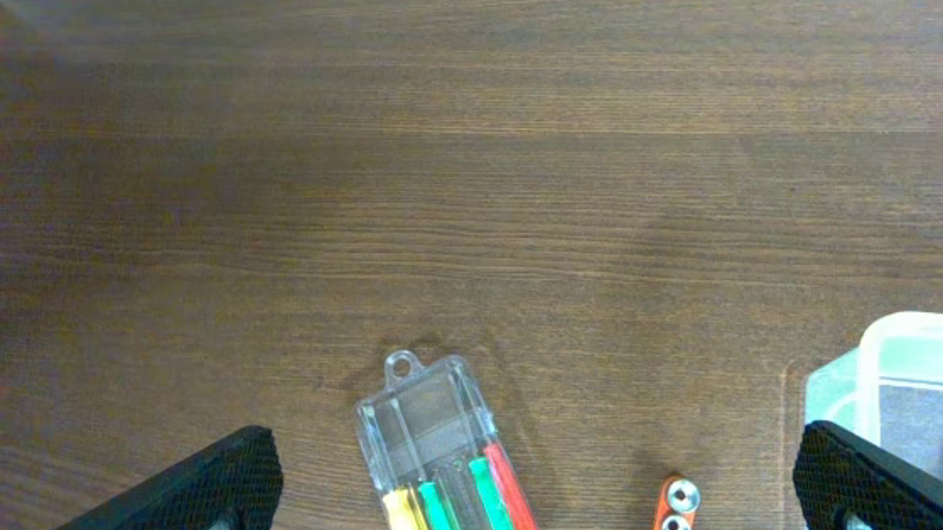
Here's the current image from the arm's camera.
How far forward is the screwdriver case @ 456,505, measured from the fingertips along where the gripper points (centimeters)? 13.8 cm.
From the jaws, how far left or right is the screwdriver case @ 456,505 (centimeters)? Left: 4.6 cm.
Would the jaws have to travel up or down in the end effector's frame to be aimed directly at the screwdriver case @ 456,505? Down.
